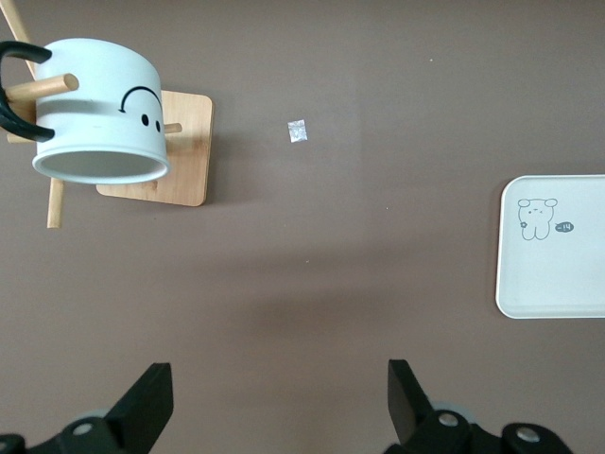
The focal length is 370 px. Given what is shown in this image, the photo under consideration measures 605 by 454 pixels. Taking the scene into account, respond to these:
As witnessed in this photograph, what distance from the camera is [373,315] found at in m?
0.571

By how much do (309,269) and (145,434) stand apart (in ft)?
1.450

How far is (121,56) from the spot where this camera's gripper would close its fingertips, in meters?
0.251

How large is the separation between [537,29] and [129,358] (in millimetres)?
786

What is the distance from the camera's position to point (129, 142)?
26.3 cm

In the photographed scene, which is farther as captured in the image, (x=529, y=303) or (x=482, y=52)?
(x=529, y=303)

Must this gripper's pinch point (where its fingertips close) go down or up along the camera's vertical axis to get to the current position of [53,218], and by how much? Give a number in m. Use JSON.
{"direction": "up", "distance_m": 0.073}

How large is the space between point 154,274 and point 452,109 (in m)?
0.511

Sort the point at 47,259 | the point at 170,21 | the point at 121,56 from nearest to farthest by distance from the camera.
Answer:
the point at 121,56 → the point at 170,21 → the point at 47,259

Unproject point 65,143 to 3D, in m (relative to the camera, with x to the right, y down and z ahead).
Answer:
(-0.163, -0.060, 0.247)

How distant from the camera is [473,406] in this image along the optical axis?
1.935ft

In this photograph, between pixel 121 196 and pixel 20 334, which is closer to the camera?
pixel 121 196

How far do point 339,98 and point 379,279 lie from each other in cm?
27.6

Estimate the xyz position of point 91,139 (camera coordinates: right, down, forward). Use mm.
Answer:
(-147, -63, 249)

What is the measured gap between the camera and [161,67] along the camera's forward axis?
526 mm

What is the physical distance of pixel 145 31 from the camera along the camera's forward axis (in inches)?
20.45

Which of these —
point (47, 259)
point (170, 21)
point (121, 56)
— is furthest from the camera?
point (47, 259)

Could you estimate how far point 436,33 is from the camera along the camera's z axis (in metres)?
0.517

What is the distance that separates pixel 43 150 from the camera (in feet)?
0.825

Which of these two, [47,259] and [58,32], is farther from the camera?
[47,259]

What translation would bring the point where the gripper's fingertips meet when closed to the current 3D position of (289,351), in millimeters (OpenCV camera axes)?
(-15, 128, 415)

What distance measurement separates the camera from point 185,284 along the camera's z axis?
56.7cm

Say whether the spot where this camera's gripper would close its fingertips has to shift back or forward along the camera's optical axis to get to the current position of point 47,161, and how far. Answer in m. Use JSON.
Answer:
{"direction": "forward", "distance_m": 0.103}

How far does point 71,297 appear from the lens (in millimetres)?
570

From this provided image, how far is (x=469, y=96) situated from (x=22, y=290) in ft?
2.434

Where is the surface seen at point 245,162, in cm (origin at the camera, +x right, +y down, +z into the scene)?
(-8.9, -10.2, 54.2)

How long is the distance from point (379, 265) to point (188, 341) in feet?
1.061
